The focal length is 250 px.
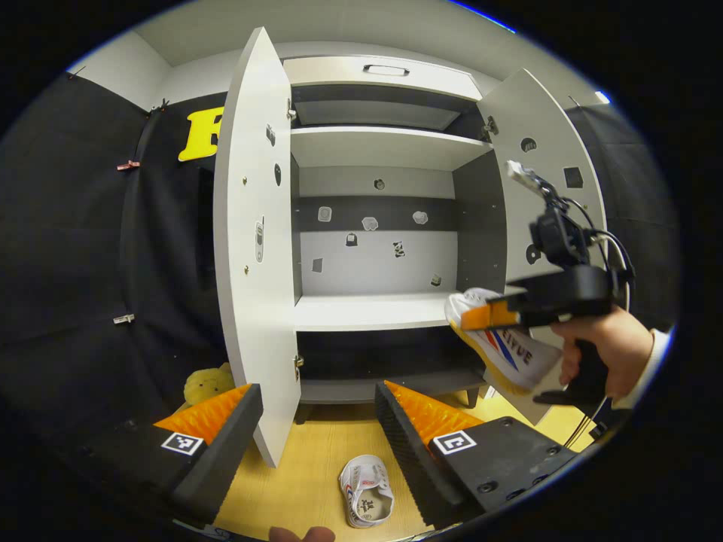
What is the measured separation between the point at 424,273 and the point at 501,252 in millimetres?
285

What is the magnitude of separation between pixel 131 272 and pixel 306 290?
28.23 inches

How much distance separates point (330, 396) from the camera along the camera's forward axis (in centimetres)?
45.2

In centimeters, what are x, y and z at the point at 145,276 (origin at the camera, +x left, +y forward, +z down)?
(82.2, 65.2, 2.4)

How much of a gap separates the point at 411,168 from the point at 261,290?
640 millimetres

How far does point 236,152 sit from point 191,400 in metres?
0.687

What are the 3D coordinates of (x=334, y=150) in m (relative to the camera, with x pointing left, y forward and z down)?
(0.056, 0.535, -0.346)

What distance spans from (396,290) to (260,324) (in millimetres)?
528

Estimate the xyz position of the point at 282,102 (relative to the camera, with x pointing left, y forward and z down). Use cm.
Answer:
(12.7, 32.3, -35.5)

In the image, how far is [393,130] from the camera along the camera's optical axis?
0.440m

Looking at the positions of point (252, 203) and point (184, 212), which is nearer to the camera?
point (252, 203)

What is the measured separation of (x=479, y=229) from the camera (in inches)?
23.01

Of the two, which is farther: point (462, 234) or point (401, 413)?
point (462, 234)

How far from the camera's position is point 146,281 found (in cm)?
65.4

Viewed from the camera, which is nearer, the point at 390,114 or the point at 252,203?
the point at 252,203

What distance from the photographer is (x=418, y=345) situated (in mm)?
697

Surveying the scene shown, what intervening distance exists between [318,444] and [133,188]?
1.183m

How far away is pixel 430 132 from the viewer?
44.7 centimetres

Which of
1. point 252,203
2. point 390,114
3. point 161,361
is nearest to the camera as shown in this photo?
point 252,203

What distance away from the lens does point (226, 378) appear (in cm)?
55.4

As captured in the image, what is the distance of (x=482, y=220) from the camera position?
564 mm

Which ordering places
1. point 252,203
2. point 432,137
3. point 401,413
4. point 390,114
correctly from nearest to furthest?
point 401,413, point 252,203, point 432,137, point 390,114

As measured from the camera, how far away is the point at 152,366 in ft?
2.138
